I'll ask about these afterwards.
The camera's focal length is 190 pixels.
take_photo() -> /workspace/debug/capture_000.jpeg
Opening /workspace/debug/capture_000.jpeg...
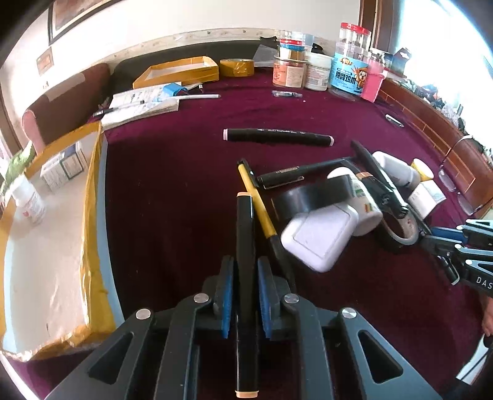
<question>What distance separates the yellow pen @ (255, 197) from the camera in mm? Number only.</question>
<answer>152</answer>
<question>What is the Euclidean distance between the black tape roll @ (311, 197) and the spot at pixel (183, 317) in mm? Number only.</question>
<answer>94</answer>
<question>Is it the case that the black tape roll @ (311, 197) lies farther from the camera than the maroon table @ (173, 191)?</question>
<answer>no</answer>
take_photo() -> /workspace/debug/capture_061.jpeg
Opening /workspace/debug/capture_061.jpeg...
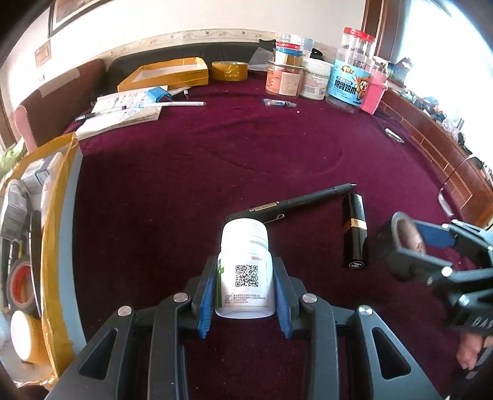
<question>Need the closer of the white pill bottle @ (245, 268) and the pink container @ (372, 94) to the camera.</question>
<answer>white pill bottle</answer>
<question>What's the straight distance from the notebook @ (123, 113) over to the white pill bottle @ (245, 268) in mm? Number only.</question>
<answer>357</answer>
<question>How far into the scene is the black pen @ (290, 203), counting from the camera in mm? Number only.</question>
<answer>157</answer>
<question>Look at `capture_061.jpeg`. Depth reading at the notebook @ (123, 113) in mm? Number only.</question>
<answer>268</answer>
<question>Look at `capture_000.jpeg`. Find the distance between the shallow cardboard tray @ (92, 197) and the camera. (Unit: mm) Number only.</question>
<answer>110</answer>
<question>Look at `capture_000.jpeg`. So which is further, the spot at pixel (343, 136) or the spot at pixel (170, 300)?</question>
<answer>spot at pixel (343, 136)</answer>
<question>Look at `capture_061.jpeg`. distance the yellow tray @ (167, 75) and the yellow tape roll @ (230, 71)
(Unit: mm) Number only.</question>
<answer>175</answer>
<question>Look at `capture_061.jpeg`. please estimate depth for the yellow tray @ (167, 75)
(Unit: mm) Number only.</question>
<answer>328</answer>
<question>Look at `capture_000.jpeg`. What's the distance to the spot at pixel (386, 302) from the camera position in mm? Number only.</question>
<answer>105</answer>
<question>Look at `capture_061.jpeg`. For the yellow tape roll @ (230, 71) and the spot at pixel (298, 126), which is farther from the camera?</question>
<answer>yellow tape roll @ (230, 71)</answer>
